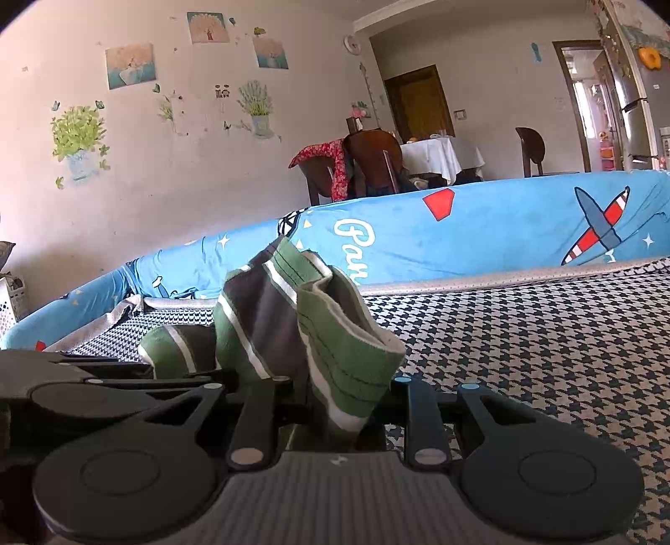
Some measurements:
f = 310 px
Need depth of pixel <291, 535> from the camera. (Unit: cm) Approximately 3.7 cm.
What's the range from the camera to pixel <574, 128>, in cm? Approximately 259.7 cm.
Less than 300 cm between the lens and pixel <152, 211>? Yes.
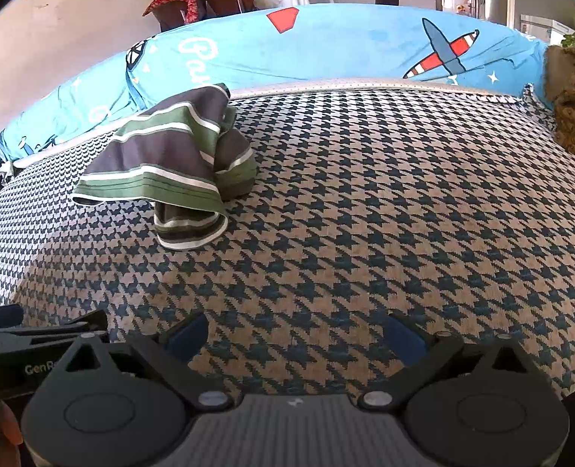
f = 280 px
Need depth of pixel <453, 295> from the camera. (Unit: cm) Approximately 15.9 cm.
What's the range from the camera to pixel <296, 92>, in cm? Approximately 45.2 cm.
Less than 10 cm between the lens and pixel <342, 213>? No.
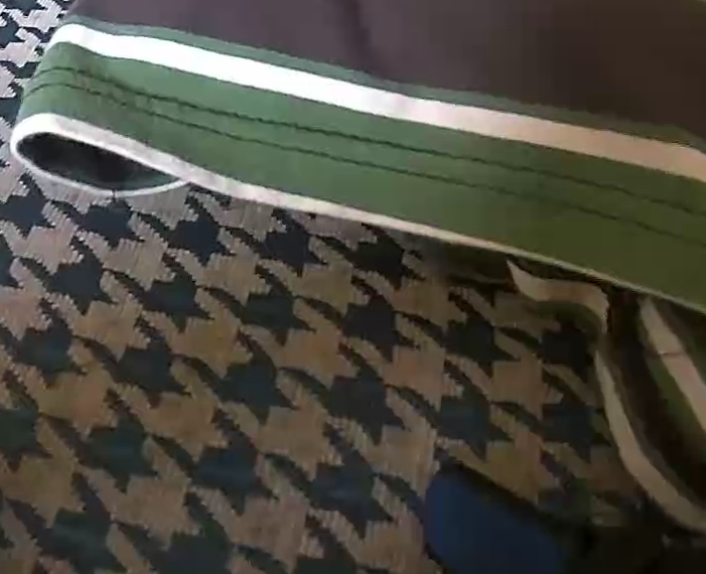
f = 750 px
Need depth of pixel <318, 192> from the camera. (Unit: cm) Approximately 15.8 cm.
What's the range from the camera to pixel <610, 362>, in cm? Approximately 17.8 cm.
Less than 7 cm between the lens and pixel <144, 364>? No.
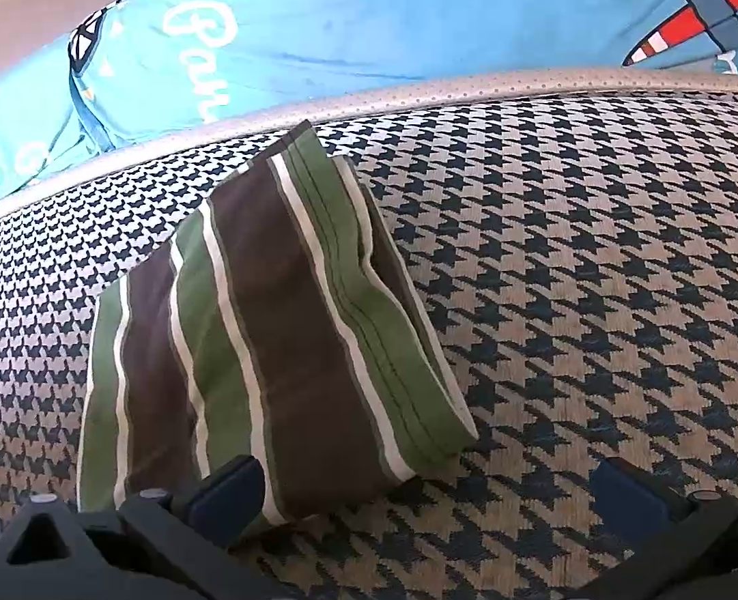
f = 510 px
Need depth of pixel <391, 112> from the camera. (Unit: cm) Approximately 41.9 cm.
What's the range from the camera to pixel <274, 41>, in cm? Approximately 43.3 cm.
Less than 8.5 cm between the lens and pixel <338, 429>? No.
